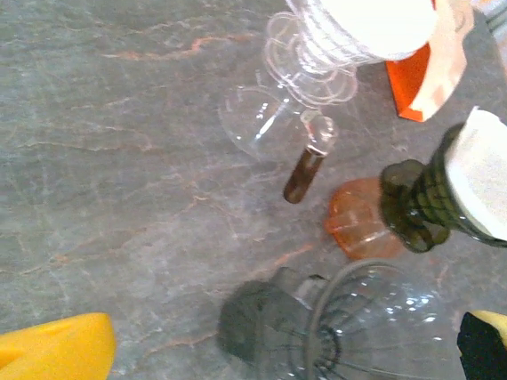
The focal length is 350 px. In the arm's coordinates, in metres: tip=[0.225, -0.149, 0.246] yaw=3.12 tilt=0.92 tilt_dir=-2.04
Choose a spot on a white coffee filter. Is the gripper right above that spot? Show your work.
White coffee filter: pixel (491, 173)
Where the gripper would land: (147, 329)
Offset right in the picture ≈ 0.219 m
Offset up in the picture ≈ 0.116 m
Picture right, in the arm's axes = (cos(yaw), sin(yaw)) = (cos(3.12), sin(3.12)) = (-1.000, 0.022)
Picture up, in the arm's axes = (-sin(yaw), cos(yaw)) = (-0.022, -1.000)
Move = offset right * picture right + offset up * picture up = 0.219 * (-1.000, 0.022) + 0.116 * (-0.022, -1.000) = (-0.222, -0.111) m
New position = tip + move = (0.225, -0.149) + (-0.222, -0.111) = (0.003, -0.260) m
Length of the move = sqrt((-0.222)^2 + (-0.111)^2) = 0.248 m
Lined up (within 0.02 m)? 0.248 >= 0.02, so no
